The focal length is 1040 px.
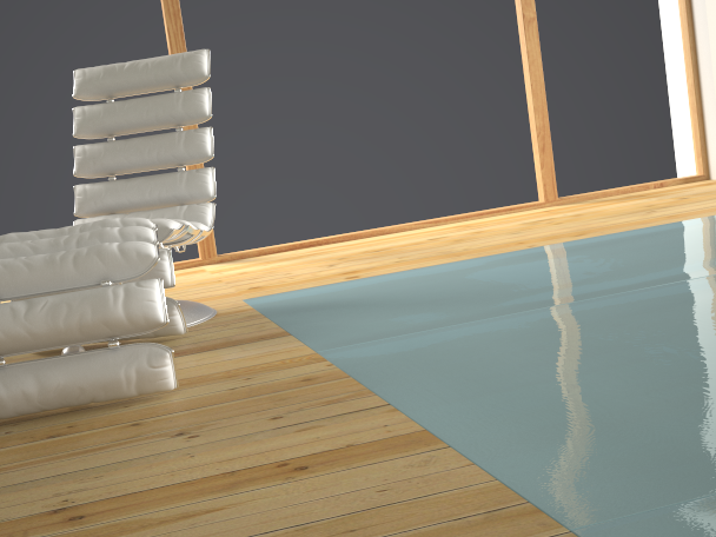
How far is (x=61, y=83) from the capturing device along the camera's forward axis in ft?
16.0

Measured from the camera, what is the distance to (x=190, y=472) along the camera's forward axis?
202 cm

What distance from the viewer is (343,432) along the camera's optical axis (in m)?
2.16

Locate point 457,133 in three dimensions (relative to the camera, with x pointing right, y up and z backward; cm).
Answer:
(52, 71, -551)

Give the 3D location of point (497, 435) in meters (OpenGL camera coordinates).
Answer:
(0.26, -0.31, -2.02)

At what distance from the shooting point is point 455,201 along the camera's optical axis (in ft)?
18.2

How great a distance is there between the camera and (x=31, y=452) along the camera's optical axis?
229 cm

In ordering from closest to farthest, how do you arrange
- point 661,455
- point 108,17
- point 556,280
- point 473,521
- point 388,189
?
point 473,521
point 661,455
point 556,280
point 108,17
point 388,189

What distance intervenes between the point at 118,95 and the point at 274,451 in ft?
7.69

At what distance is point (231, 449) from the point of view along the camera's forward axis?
214 centimetres

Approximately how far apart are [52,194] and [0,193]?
24 cm

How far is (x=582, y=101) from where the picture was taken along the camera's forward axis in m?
5.70

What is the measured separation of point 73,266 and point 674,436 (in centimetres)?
151

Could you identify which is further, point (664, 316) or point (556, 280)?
point (556, 280)

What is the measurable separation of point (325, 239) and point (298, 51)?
0.97 m

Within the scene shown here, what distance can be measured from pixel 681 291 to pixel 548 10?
114 inches

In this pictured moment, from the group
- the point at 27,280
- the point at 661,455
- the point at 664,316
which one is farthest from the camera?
the point at 664,316

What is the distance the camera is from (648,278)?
335cm

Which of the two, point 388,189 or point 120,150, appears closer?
point 120,150

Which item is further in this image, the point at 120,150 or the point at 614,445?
the point at 120,150

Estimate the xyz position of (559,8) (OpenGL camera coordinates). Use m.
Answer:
(1.08, 1.39, -5.61)

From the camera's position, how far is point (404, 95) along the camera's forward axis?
5401mm

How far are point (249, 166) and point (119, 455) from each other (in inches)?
124
